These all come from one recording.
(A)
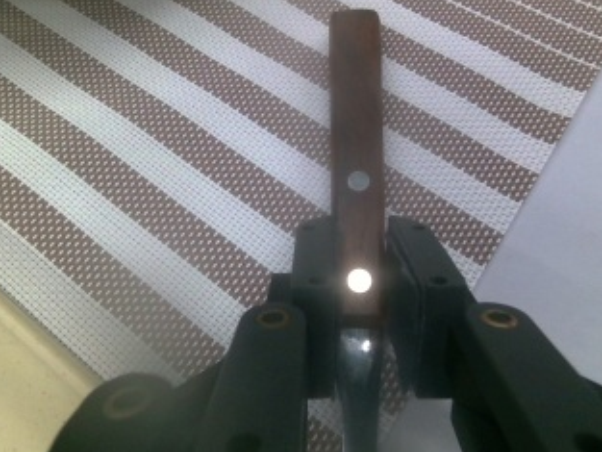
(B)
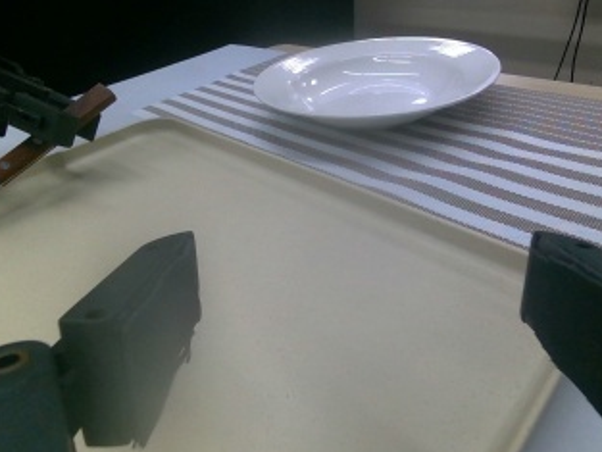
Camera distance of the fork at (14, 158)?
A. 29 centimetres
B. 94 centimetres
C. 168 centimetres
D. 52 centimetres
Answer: A
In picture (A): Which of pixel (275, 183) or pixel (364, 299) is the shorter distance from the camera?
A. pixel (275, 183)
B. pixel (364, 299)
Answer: B
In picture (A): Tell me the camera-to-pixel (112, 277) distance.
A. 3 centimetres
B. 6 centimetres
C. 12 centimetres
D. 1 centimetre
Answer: C
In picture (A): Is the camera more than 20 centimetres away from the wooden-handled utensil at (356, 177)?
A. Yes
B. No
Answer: B
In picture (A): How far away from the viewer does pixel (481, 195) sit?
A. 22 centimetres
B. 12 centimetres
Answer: B
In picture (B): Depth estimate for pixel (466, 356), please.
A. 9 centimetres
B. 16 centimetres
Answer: B
